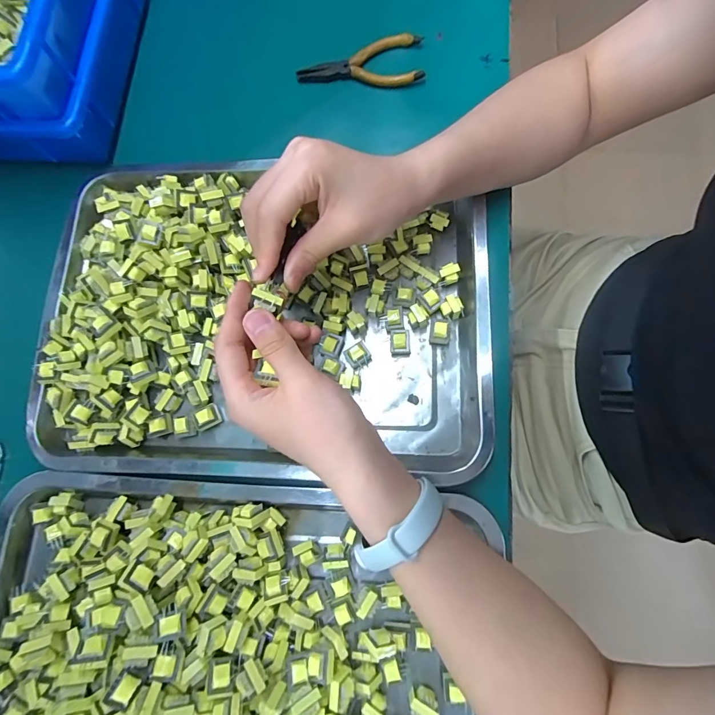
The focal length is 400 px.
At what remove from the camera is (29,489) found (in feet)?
1.037

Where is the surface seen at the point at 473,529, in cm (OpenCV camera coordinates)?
(8.6, 12.7, 29.5)

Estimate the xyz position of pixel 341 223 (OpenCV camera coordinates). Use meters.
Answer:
(-0.010, -0.086, 0.255)

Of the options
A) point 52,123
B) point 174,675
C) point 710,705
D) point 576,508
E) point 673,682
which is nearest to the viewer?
point 710,705

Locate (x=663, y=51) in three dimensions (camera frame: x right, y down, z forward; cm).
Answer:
(21.5, -21.5, 27.8)

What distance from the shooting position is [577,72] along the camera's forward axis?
322 mm

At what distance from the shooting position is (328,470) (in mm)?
233

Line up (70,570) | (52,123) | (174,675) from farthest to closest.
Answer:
1. (52,123)
2. (70,570)
3. (174,675)

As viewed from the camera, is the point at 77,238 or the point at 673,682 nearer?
the point at 673,682

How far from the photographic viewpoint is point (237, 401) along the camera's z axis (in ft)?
0.780

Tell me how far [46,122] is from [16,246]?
0.656 ft

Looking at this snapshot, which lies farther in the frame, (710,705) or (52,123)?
(52,123)

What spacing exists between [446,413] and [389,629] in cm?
16.5

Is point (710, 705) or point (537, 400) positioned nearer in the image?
point (710, 705)

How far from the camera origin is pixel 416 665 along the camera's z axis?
0.290 metres

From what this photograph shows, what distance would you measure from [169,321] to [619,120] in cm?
41.7

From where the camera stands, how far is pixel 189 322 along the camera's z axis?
334mm

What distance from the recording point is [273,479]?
0.308 m

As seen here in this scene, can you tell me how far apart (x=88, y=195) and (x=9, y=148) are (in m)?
0.094

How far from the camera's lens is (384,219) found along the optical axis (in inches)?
10.24

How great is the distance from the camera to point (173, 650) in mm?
260

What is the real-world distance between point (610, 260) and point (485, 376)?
235 mm

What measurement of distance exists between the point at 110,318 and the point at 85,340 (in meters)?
0.039
